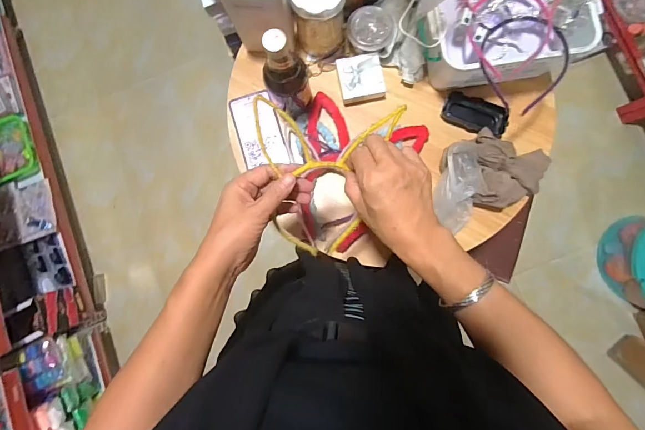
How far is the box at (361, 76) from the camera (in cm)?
65.0
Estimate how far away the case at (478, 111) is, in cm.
64.3
